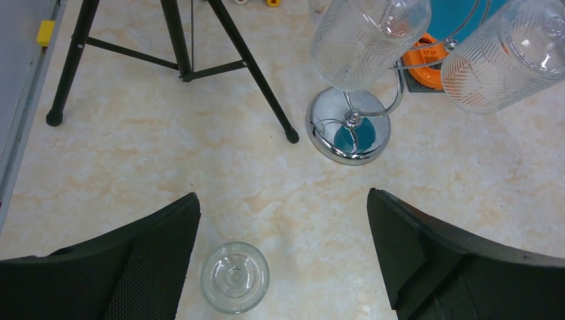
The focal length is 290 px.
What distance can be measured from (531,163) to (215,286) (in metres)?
0.60

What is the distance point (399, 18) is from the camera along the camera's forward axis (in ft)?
0.60

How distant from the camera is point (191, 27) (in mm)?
527

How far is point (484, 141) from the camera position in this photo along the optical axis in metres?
0.54

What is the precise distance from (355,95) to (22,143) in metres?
0.52

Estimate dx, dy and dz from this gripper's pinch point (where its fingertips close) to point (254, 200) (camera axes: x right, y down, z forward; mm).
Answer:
(-49, 40, 277)

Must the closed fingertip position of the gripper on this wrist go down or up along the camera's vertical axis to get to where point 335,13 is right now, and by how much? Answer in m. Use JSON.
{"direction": "up", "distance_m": 0.123}

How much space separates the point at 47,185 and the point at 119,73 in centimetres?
20.1

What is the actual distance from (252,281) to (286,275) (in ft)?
0.15

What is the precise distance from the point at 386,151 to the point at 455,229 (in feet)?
1.37

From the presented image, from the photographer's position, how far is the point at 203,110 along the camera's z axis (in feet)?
1.54

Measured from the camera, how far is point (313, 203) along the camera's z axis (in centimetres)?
43.9

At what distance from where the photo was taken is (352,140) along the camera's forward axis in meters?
0.47

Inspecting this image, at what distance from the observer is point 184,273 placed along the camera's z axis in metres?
0.12

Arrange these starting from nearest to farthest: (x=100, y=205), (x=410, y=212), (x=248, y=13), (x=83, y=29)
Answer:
1. (x=410, y=212)
2. (x=83, y=29)
3. (x=100, y=205)
4. (x=248, y=13)

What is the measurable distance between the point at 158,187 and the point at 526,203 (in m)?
0.61

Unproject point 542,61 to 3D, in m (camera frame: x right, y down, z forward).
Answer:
(0.160, -0.062, 0.179)

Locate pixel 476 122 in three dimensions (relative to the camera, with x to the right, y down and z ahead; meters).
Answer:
(0.365, -0.073, 0.550)

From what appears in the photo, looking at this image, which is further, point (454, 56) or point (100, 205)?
point (100, 205)

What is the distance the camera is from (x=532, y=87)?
188 mm

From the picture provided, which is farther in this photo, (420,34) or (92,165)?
(92,165)

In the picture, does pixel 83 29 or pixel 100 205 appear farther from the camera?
pixel 100 205

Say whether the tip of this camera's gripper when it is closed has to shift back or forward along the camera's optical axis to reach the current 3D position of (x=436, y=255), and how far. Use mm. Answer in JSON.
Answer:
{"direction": "back", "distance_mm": 67}

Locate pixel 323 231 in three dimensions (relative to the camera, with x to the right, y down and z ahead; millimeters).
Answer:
(53, 105, 425)

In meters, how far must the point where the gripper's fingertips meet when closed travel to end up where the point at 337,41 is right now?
0.13

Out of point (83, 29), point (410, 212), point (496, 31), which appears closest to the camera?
point (410, 212)

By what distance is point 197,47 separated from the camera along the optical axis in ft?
1.68
